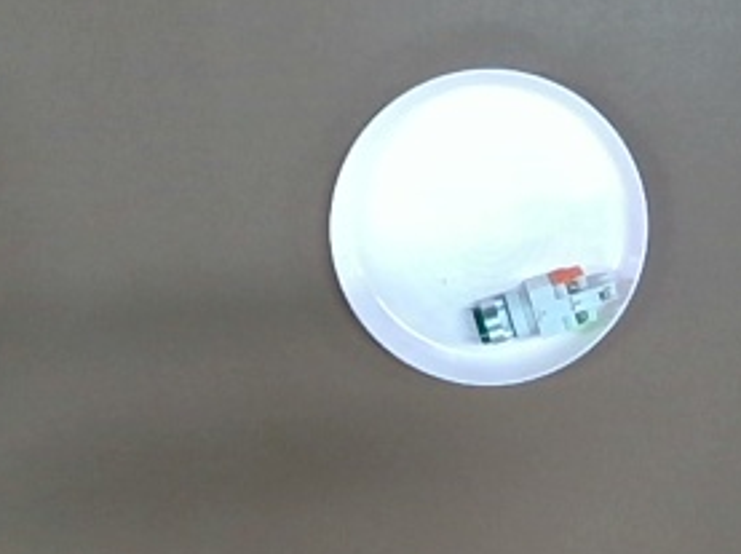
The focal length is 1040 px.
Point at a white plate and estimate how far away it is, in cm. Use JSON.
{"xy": [485, 180], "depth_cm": 61.1}
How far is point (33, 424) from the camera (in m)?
0.644
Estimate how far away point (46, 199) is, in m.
0.621
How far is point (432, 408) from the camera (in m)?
0.638
